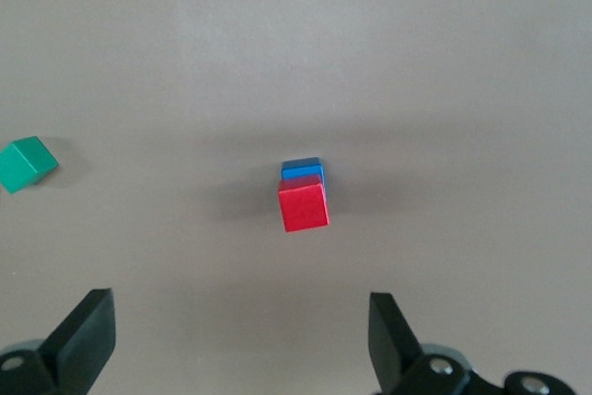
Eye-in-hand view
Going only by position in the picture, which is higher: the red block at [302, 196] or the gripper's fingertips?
The red block at [302, 196].
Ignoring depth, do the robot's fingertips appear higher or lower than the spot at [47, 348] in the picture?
Higher.
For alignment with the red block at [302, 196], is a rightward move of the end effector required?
Yes.
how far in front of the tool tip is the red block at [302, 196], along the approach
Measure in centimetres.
31 centimetres.
